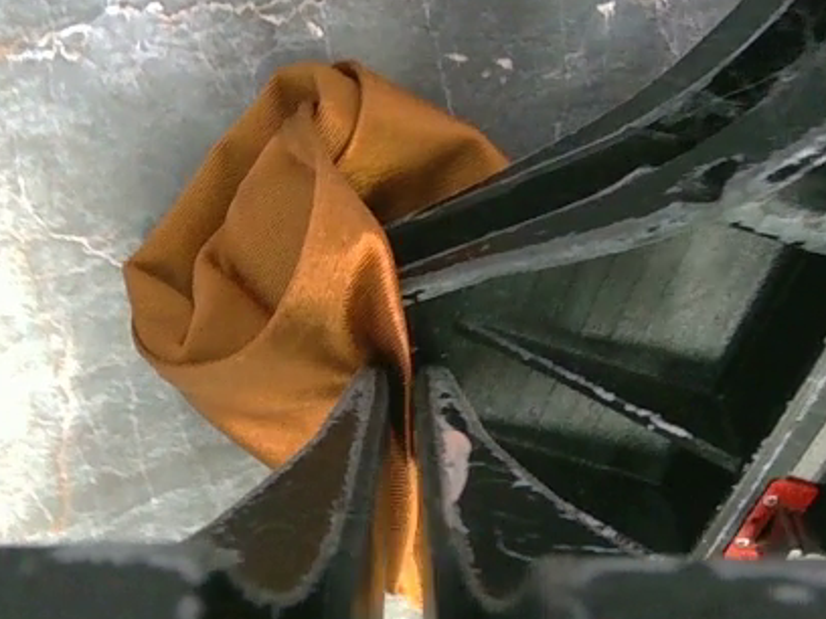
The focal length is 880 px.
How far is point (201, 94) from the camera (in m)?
0.170
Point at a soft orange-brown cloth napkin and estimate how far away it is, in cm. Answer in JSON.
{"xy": [258, 272], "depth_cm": 14.6}
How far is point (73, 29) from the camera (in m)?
0.161
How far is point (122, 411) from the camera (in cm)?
17.6
